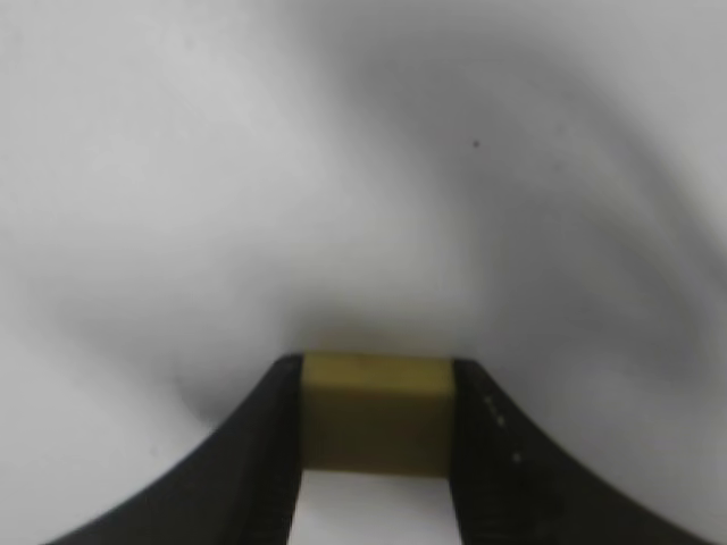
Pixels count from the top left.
Question: Is the yellow eraser at pixel (377, 413) small enough across to fit a 0.058 meters opening?
Answer: yep

